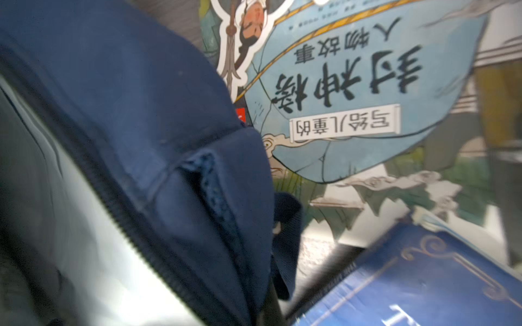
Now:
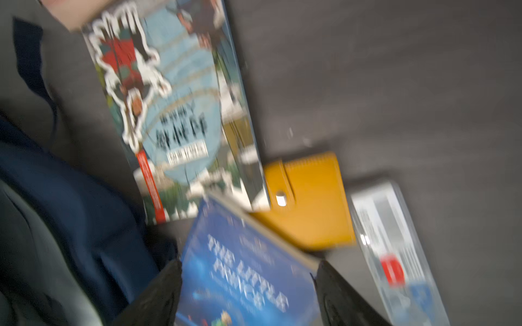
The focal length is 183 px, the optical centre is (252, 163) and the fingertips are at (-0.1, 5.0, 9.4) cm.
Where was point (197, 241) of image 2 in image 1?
[356, 308]
